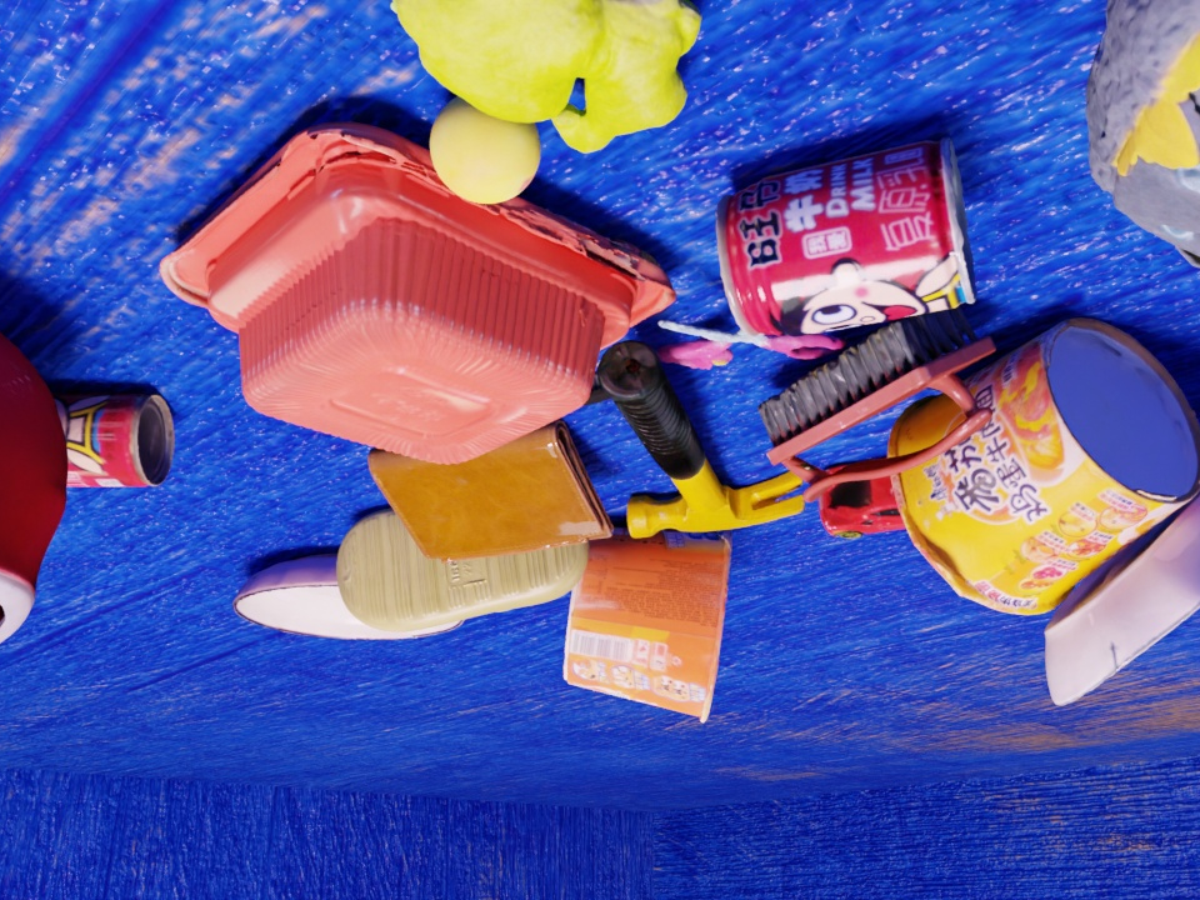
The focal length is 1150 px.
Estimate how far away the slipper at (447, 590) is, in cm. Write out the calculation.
Edges: (337, 552), (571, 590)
True size across the view: about 17.4 cm
Apparent size = sqrt((571 - 337)^2 + (590 - 552)^2) = 237 px
Depth = focal length * true size / apparent size = 1150 * 17.4 / 237 = 84.4 cm
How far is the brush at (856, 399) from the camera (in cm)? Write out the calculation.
Edges: (774, 464), (988, 339)
True size across the view: about 13.0 cm
Apparent size = sqrt((988 - 774)^2 + (464 - 339)^2) = 248 px
Depth = focal length * true size / apparent size = 1150 * 13.0 / 248 = 60.3 cm
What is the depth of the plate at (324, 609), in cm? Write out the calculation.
Edges: (240, 590), (460, 624)
True size across the view: about 19.1 cm
Apparent size = sqrt((460 - 240)^2 + (624 - 590)^2) = 223 px
Depth = focal length * true size / apparent size = 1150 * 19.1 / 223 = 98.5 cm
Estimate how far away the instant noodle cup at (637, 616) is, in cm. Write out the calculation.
Edges: (676, 533), (676, 712)
True size across the view: about 13.7 cm
Apparent size = 712 - 533 = 179 px
Depth = focal length * true size / apparent size = 1150 * 13.7 / 179 = 88.0 cm
